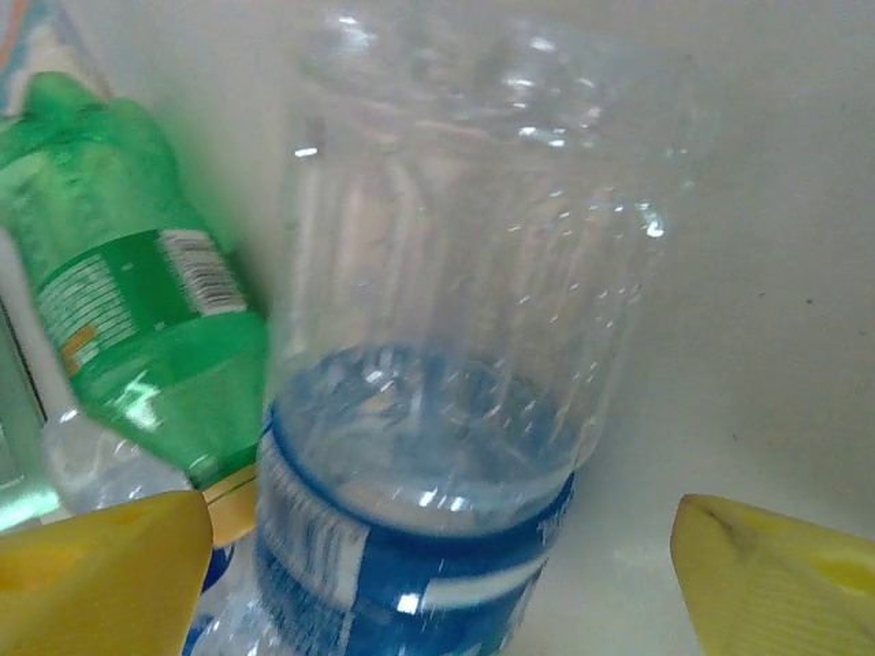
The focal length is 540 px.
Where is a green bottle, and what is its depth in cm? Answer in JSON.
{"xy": [156, 334], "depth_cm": 15.2}
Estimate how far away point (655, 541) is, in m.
0.118
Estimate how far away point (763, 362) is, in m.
0.096
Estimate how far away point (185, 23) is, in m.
0.181
